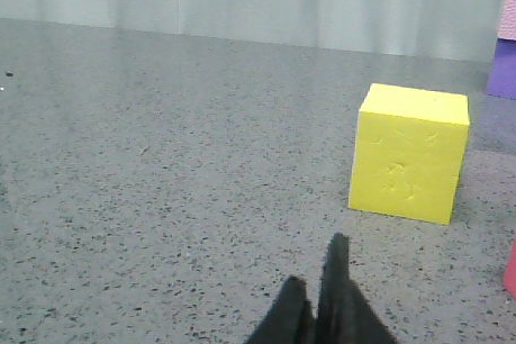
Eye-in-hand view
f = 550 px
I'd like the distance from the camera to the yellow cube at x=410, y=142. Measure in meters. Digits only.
0.304

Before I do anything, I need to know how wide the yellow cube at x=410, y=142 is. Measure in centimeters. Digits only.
5.9

